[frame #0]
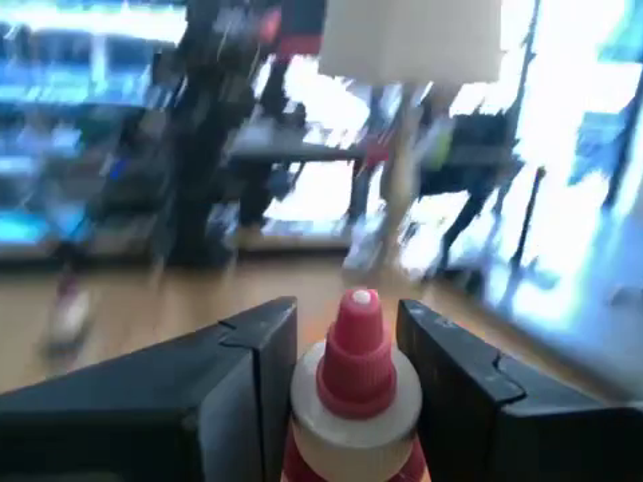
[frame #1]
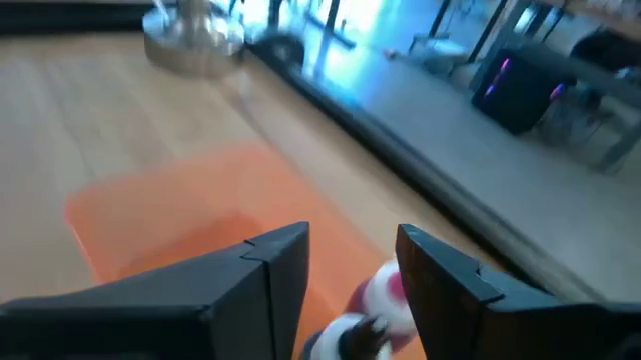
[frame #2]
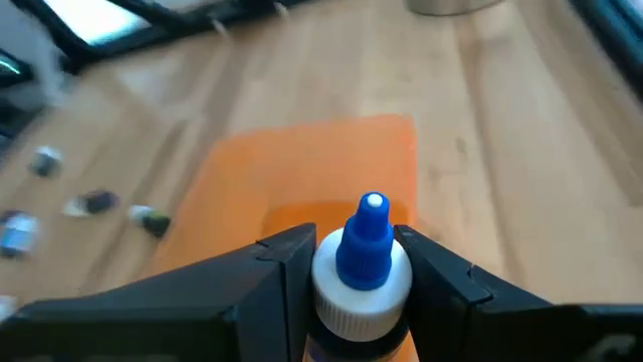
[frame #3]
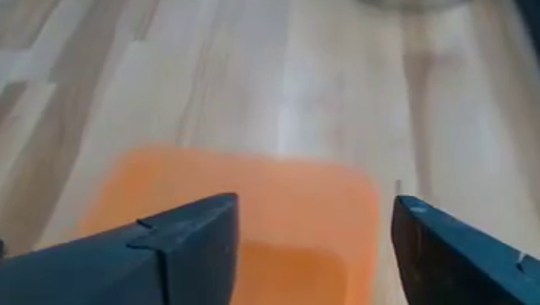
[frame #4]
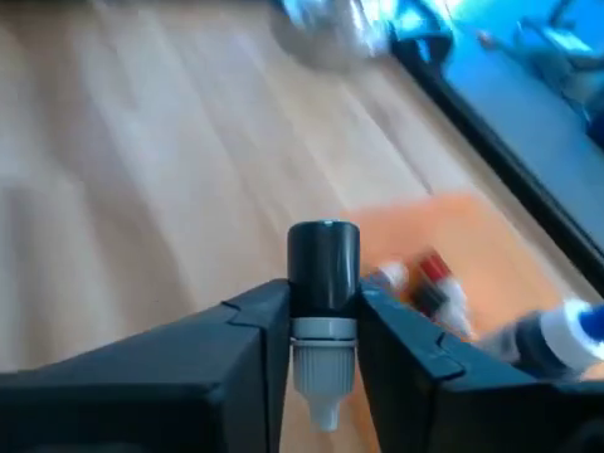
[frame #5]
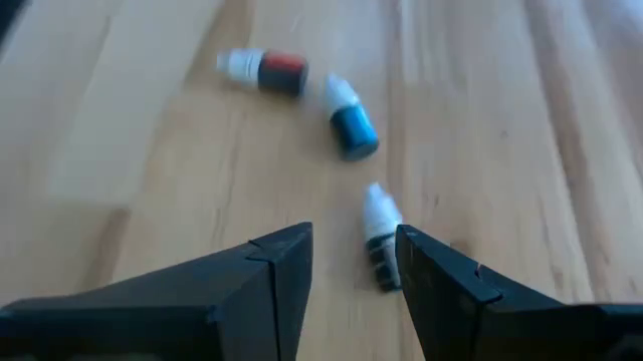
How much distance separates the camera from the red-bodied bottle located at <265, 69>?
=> 0.17 meters.
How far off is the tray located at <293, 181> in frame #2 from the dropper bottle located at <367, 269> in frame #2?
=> 0.19 meters.
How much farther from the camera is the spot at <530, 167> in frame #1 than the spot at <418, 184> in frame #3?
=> 1.83 meters.
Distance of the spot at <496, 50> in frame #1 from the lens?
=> 2.43 meters.
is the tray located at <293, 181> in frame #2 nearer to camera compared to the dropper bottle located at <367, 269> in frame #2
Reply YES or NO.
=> NO.
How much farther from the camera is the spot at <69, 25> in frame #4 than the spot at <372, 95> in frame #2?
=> 0.05 meters.
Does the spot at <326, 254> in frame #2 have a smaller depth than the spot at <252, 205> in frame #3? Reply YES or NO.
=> YES.
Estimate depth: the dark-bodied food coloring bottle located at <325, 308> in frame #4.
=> 0.10 meters.
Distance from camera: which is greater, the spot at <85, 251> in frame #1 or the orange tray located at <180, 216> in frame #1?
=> The orange tray located at <180, 216> in frame #1.
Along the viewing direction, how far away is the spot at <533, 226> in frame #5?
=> 0.16 meters.
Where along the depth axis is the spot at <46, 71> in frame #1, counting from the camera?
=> 0.35 meters.
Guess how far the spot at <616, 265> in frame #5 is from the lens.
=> 0.16 meters.
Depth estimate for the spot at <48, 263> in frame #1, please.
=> 0.21 meters.
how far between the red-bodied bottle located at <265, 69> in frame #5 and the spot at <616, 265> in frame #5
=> 0.20 meters.
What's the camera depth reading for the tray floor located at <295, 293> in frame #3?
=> 0.25 meters.
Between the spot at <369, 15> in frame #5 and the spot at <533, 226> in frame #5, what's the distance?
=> 0.16 meters.
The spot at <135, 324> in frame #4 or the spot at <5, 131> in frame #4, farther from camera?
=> The spot at <5, 131> in frame #4.
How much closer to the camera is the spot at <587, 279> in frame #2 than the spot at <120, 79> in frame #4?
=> 0.17 meters.
